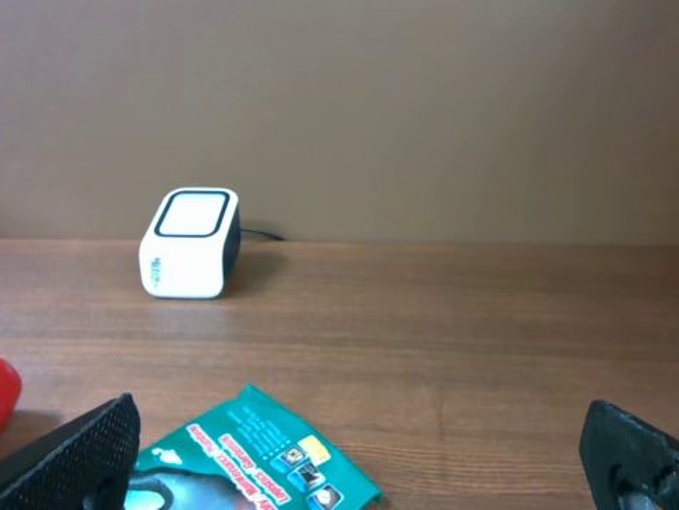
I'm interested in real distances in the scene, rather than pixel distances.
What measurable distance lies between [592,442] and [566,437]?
0.275m

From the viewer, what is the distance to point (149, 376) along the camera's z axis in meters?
0.392

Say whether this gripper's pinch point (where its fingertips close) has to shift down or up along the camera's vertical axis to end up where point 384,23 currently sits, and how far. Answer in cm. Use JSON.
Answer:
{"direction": "up", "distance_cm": 30.1}

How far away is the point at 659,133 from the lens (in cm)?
55.8

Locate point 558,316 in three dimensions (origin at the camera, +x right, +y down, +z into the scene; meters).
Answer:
(0.226, 0.064, 0.463)

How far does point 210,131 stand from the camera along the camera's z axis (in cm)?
58.9

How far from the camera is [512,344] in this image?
42.2 cm

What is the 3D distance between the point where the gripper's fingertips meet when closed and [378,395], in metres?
0.283

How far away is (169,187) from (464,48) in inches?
16.34

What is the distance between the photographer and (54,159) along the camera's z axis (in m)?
0.614

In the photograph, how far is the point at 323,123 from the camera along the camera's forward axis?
57.7cm

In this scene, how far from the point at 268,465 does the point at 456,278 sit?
13.01 inches

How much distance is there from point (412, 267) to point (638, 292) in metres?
0.260

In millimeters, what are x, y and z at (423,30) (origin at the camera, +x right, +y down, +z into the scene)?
(98, -260, 525)

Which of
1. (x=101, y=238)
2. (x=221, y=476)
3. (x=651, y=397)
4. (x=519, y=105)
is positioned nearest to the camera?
(x=221, y=476)

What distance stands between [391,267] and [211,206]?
22.6 cm

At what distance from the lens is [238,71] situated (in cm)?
55.6

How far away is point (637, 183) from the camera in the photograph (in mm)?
587

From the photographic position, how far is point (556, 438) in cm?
32.1

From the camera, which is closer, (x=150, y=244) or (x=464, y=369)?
(x=464, y=369)

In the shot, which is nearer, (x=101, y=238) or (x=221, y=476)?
(x=221, y=476)

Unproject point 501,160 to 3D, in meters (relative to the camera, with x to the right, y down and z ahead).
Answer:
(0.210, -0.122, 0.584)

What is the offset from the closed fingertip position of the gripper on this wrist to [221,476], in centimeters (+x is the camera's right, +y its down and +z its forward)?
(-7.5, 9.8, 18.2)

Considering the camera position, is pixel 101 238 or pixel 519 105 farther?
pixel 101 238

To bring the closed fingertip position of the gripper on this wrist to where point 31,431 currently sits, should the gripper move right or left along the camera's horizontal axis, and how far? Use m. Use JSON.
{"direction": "left", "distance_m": 0.227}

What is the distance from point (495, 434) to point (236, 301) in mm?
296

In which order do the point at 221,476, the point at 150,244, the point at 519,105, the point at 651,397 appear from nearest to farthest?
the point at 221,476, the point at 651,397, the point at 150,244, the point at 519,105
